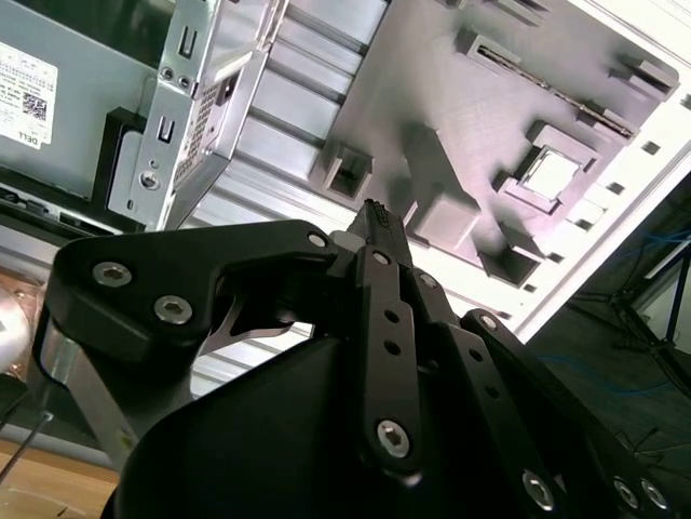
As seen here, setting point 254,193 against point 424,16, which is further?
point 254,193

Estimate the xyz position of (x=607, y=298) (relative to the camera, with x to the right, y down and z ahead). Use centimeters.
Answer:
(83.4, 13.6, 134.4)

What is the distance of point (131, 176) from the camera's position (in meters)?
0.196

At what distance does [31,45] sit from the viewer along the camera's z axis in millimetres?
179

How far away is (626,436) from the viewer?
184.8 cm

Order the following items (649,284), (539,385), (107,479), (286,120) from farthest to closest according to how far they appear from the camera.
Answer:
(649,284), (107,479), (286,120), (539,385)

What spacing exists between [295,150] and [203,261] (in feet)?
0.939

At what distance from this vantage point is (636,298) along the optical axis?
1.349m

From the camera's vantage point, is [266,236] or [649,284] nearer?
[266,236]

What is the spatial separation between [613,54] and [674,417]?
2057 millimetres

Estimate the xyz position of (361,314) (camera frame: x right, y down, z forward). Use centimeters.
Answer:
(0.4, 1.3, 9.4)

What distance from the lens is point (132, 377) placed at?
2.93 inches

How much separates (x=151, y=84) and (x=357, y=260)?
0.132m

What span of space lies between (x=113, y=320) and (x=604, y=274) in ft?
5.262

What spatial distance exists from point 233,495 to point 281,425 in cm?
1.4

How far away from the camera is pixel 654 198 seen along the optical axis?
37.3cm

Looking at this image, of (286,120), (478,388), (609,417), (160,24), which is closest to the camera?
(478,388)

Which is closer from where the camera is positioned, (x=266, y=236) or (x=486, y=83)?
(x=266, y=236)

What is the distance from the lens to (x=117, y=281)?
0.249ft

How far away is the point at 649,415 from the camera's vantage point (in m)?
1.768

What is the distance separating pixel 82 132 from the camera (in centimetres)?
19.8

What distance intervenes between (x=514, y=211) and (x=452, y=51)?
5.78 inches

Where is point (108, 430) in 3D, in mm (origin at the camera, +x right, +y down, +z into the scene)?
(-41, 30, 73)
